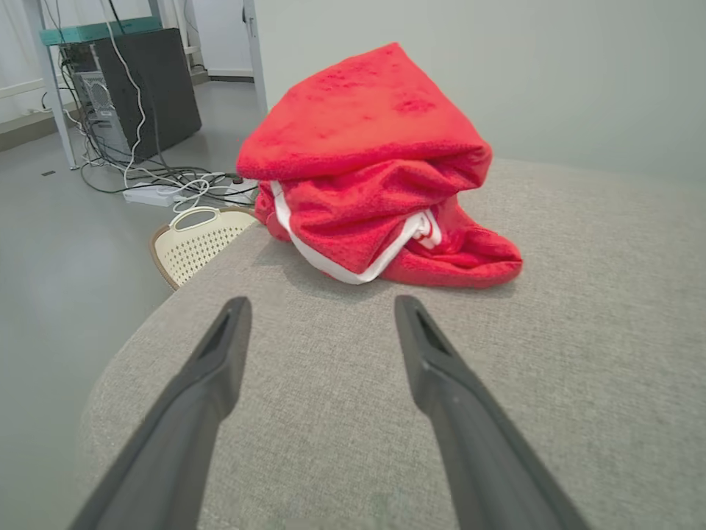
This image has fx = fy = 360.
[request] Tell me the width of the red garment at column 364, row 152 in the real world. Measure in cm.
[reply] 19.0 centimeters.
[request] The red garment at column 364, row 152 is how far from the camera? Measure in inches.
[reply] 9.0 inches.
